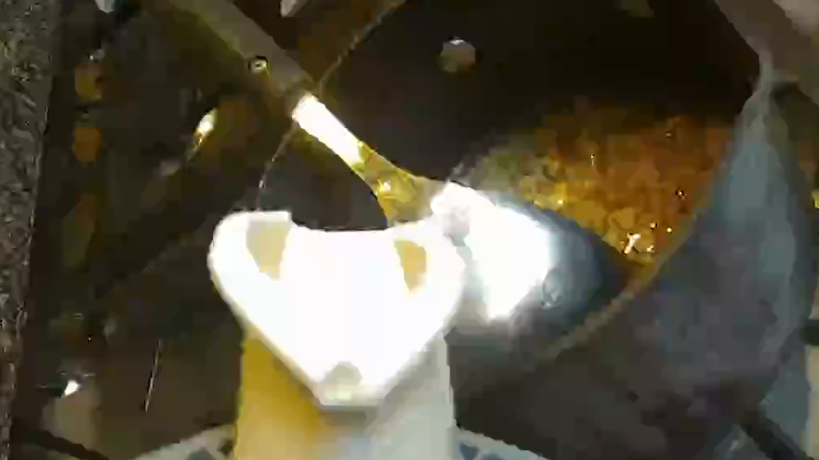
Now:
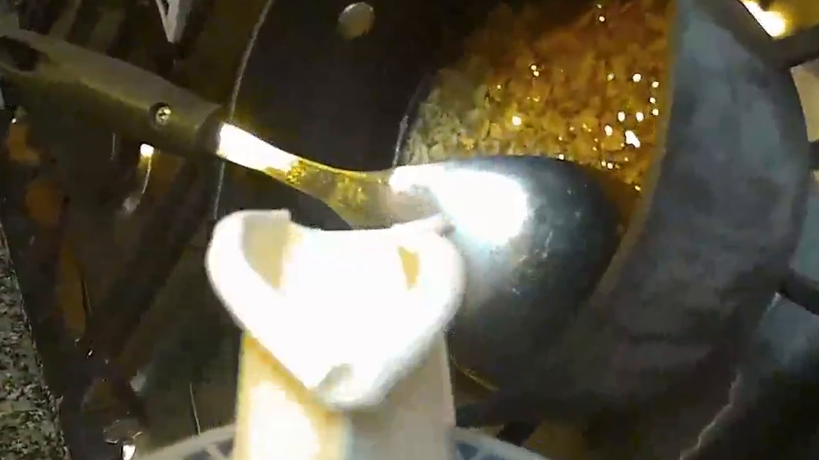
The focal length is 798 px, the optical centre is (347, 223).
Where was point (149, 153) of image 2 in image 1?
[208, 125]
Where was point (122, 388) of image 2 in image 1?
[94, 328]
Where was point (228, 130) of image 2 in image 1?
[309, 101]
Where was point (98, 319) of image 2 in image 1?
[97, 255]
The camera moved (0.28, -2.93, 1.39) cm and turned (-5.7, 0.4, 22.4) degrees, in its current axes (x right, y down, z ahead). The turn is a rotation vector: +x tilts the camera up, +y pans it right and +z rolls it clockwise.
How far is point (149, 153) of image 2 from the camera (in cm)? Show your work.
Match in image 1: (208, 125)
Lens distortion: small
With the camera's turn undone = (208, 125) rotated by (5.7, -0.4, -22.4) degrees = (158, 108)
Parallax in y = 108 - 153 = -45 px
Pixels from centre = 108 - 223 = -115 px
Depth = (focal length * move down - pixels from centre * move ahead) / parallax = (798 * (-2.93) - (-115) * 1.39) / (-45) = (-2338.14 - (-159.85)) / (-45) = -2178.29 / (-45) = 48.4 cm
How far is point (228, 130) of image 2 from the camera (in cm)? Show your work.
Match in image 1: (309, 101)
Lens distortion: small
With the camera's turn undone = (309, 101) rotated by (5.7, -0.4, -22.4) degrees = (243, 46)
Parallax in y = 46 - 130 = -84 px
Pixels from centre = 46 - 223 = -177 px
Depth = (focal length * move down - pixels from centre * move ahead) / parallax = (798 * (-2.93) - (-177) * 1.39) / (-84) = (-2338.14 - (-246.03)) / (-84) = -2092.11 / (-84) = 24.9 cm
